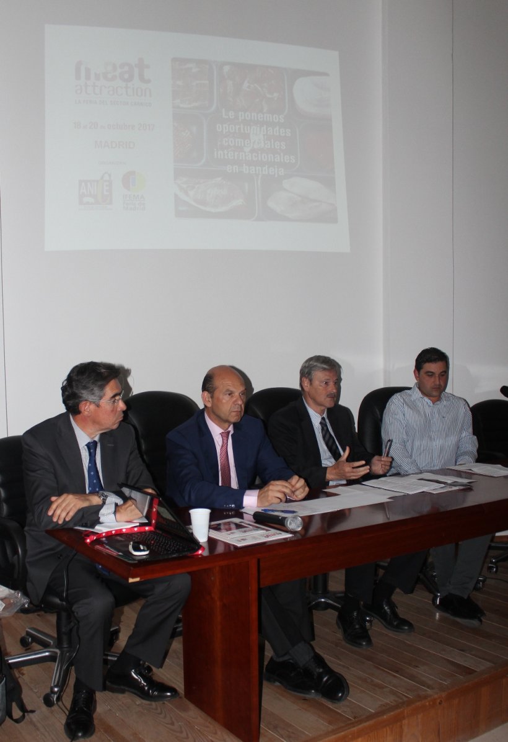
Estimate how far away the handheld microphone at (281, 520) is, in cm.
235.0
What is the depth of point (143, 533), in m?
2.19
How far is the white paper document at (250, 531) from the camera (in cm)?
224.8
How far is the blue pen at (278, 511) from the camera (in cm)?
251.8
